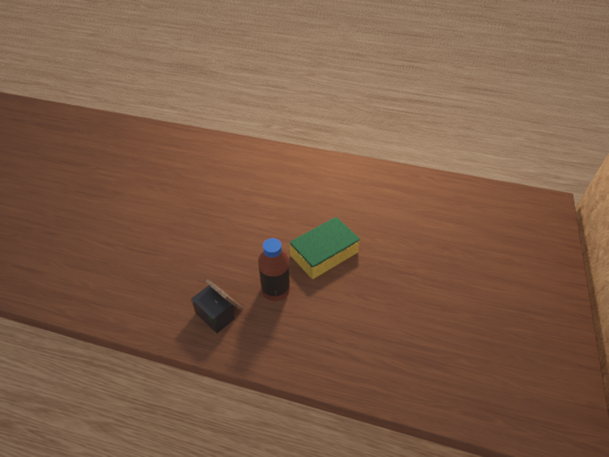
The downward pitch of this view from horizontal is 47 deg.
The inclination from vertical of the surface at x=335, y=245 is 90 deg.
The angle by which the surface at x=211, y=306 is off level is 0 deg.
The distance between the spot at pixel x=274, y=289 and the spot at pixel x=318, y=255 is 10.6 cm.
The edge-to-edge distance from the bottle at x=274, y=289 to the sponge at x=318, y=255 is 4.0 cm.
